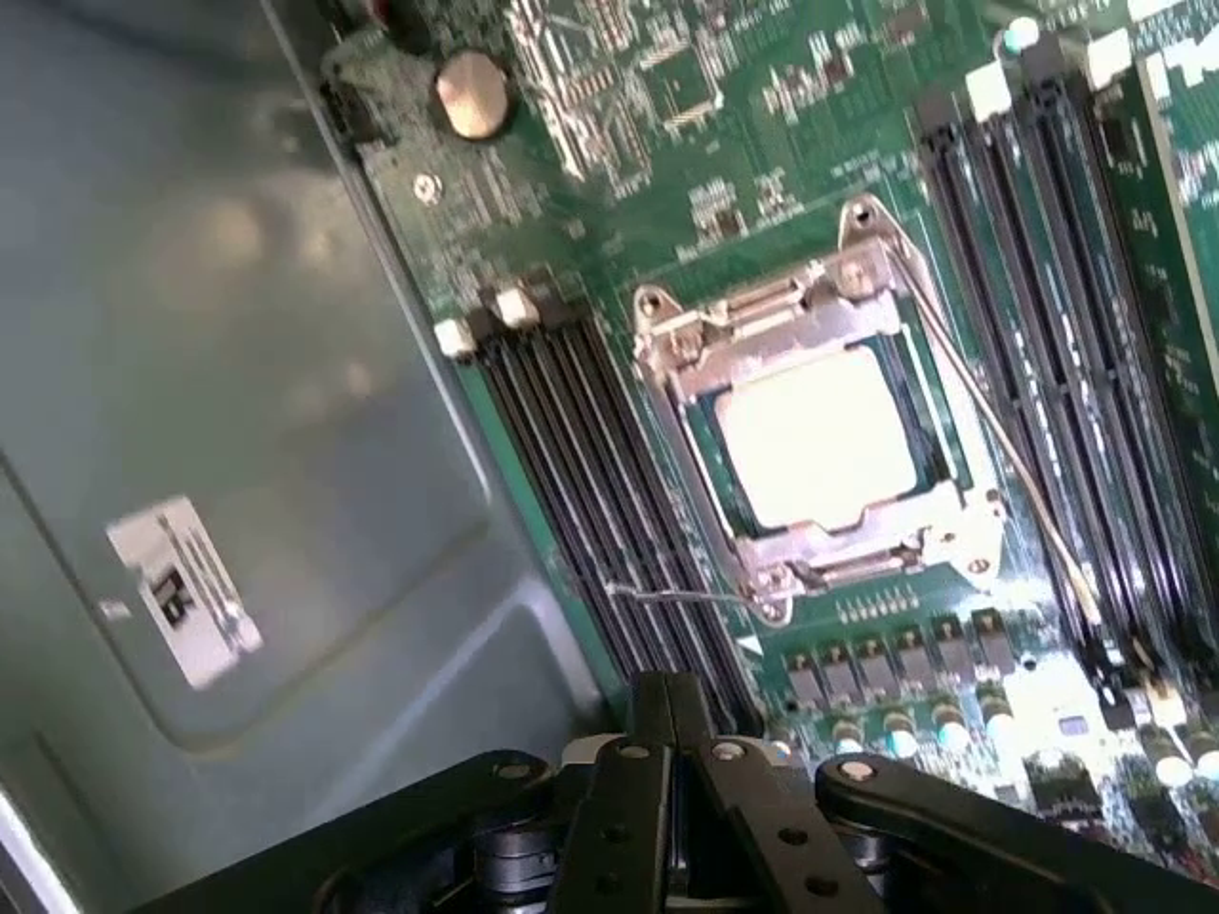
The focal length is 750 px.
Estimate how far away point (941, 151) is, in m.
0.159
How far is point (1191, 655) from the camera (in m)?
0.180
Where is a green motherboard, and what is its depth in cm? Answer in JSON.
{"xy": [764, 94], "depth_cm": 17.5}
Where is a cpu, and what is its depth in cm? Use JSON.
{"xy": [818, 438], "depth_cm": 18.9}
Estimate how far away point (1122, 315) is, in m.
0.164
